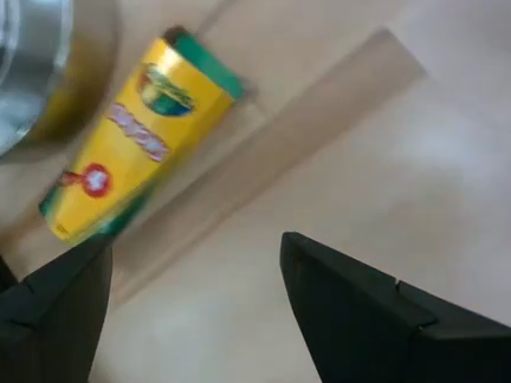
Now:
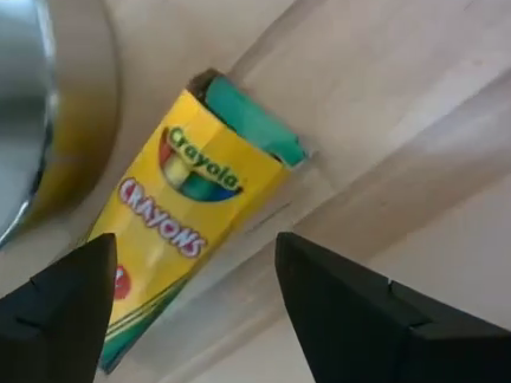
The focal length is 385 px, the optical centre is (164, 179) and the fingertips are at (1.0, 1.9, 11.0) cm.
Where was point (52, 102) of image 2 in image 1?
[60, 62]
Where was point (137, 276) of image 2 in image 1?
[117, 176]
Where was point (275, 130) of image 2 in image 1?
[223, 72]
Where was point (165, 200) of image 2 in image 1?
[140, 115]
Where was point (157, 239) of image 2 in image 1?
[133, 145]
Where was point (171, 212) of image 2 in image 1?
[144, 124]
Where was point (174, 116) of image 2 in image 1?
[150, 55]
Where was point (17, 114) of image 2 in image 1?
[32, 67]
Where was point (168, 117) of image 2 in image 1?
[146, 56]
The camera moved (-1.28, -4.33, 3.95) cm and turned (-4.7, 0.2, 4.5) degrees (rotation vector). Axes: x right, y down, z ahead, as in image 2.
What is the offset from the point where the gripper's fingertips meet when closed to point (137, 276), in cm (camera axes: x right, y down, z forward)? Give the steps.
Same point in image 1: (117, 176)
Lens distortion: small
With the camera's turn undone = (117, 176) rotated by (4.7, -0.2, -4.5) degrees = (114, 148)
Parallax in y = 148 − 276 = -128 px
Pixels from centre = 148 − 179 = -31 px
Depth = (focal length × move down − pixels from centre × move ahead) ÷ parallax = (385 × (-4.33) − (-31) × 3.95) ÷ (-128) = (-1667.05 − (-122.45)) ÷ (-128) = -1544.6 ÷ (-128) = 12.1 cm
Right of the camera = (x − centre x) × depth ÷ focal length = (137 − 164) × 12.1 ÷ 385 = -0.8 cm
Down from the camera = (y − centre y) × depth ÷ focal length = (276 − 179) × 12.1 ÷ 385 = 3.0 cm
Offset = (right, down, depth) − fingertips = (-0.8, 3.0, 12.1) − (1.0, 1.9, 11.0) = (-1.8, 1.1, 1.1) cm
Is that point where the fingertips would close? maybe
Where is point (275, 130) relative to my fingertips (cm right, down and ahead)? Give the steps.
Same point in image 1: (223, 72)
Lens distortion: small
With the camera's turn undone = (223, 72) rotated by (4.7, -0.2, -4.5) degrees = (213, 33)
Parallax in y = 33 − 130 = -97 px
Pixels from centre = 33 − 179 = -146 px
Depth = (focal length × move down − pixels from centre × move ahead) ÷ parallax = (385 × (-4.33) − (-146) × 3.95) ÷ (-97) = (-1667.05 − (-576.7)) ÷ (-97) = -1090.35 ÷ (-97) = 11.2 cm
Right of the camera = (x − centre x) × depth ÷ focal length = (275 − 164) × 11.2 ÷ 385 = 3.2 cm
Down from the camera = (y − centre y) × depth ÷ focal length = (130 − 179) × 11.2 ÷ 385 = -1.4 cm
Offset = (right, down, depth) − fingertips = (3.2, -1.4, 11.2) − (1.0, 1.9, 11.0) = (2.2, -3.3, 0.2) cm
Is that point where the fingertips would close? no
